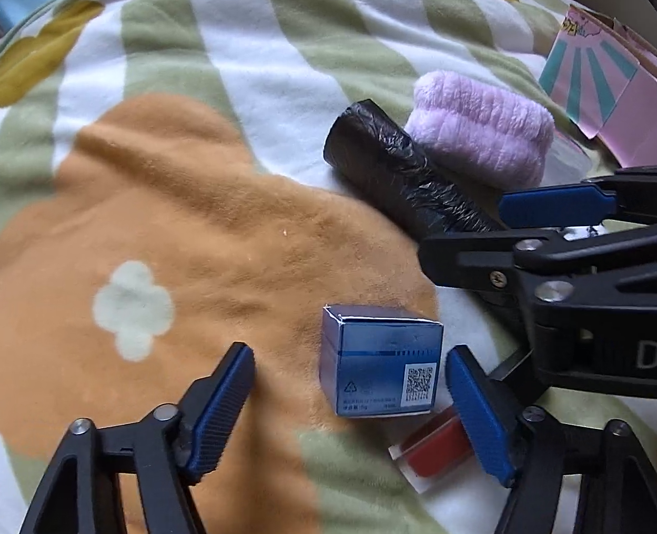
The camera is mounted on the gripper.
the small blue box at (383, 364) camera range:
10.1 centimetres
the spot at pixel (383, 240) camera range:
14.6 centimetres
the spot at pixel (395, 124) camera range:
13.9 centimetres
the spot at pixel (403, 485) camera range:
10.7 centimetres
